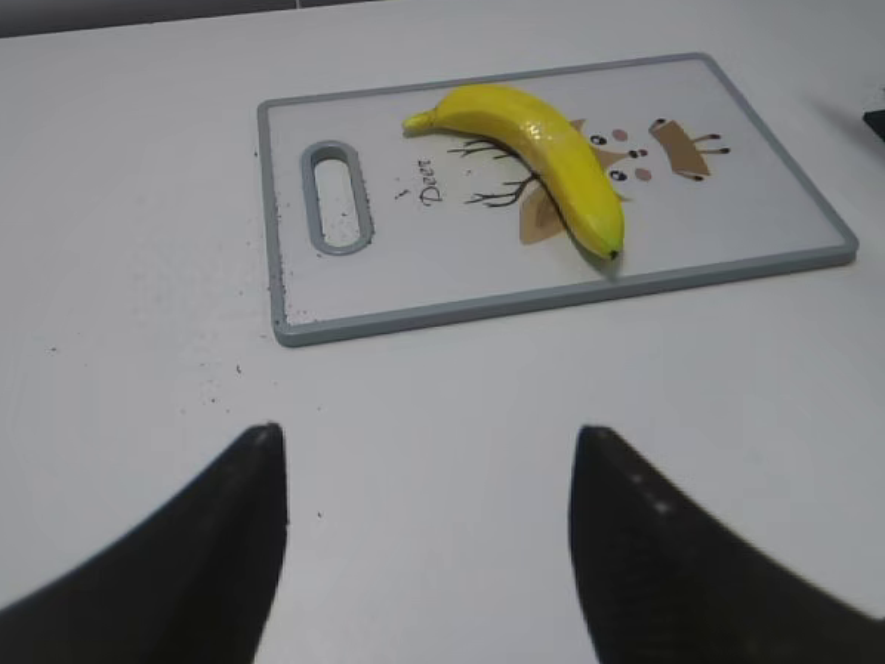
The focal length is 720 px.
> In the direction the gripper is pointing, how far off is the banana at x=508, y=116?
The banana at x=508, y=116: 0.399 m.
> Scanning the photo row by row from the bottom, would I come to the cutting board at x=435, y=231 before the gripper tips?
No.
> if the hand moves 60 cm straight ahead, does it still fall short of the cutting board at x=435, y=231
no
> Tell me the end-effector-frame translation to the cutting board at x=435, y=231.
It's 0.009 m to the right, 0.056 m down and 0.346 m forward.
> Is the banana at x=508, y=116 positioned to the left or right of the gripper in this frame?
For the banana at x=508, y=116, it's right.
